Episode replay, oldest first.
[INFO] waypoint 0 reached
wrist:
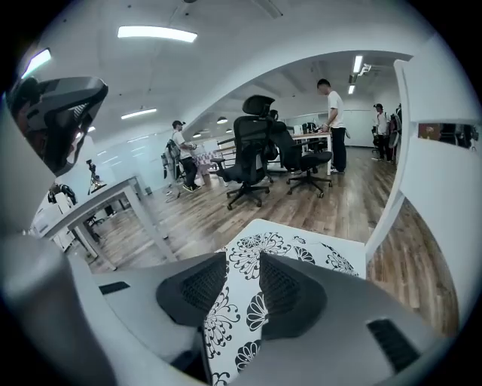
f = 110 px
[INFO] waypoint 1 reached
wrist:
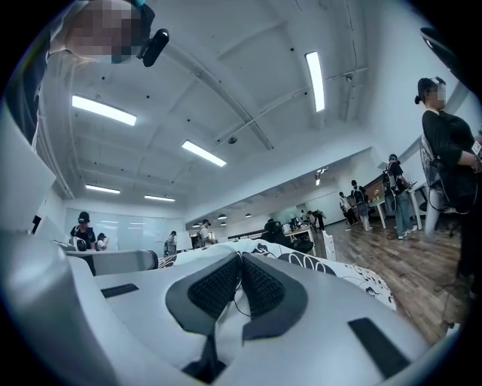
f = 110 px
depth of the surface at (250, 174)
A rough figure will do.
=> 13 feet from the camera.
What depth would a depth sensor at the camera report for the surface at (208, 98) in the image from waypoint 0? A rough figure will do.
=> Its depth is about 9 feet.
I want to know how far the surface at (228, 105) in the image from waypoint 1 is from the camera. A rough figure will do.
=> About 7 feet from the camera.
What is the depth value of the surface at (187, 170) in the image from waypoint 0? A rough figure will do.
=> Its depth is about 8 feet.
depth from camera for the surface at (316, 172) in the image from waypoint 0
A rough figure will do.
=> Looks like 4 feet.
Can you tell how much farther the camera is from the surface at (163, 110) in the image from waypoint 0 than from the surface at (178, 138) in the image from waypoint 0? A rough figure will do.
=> About 5 feet further away.
